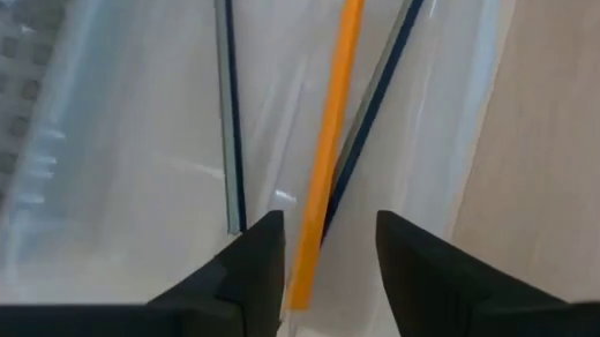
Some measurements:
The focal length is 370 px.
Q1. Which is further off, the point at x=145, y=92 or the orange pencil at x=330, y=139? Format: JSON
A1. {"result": "point at x=145, y=92"}

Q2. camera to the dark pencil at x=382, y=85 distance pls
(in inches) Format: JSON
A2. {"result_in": 5.8}

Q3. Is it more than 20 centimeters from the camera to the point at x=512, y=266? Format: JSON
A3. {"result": false}

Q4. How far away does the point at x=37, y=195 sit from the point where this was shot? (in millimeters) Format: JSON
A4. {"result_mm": 155}

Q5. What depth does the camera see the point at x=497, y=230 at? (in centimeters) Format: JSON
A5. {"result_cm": 13.7}

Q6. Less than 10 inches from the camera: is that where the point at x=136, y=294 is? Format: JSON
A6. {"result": true}

